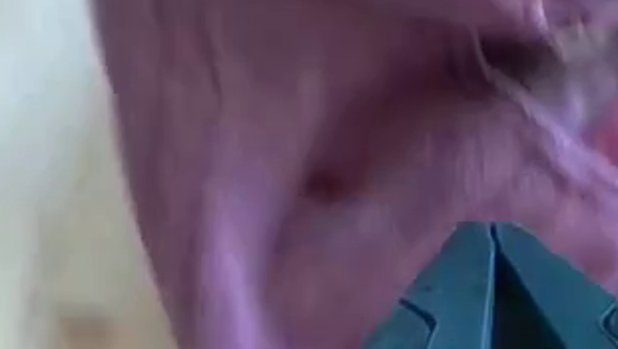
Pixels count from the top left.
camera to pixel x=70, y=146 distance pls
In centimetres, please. 15.3 centimetres.
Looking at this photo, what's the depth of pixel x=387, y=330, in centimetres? 6.8 centimetres.
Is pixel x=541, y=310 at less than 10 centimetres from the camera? Yes.
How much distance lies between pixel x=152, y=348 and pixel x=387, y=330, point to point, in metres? 0.090 metres.
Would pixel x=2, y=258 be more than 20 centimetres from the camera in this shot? No.
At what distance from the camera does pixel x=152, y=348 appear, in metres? 0.146 metres.
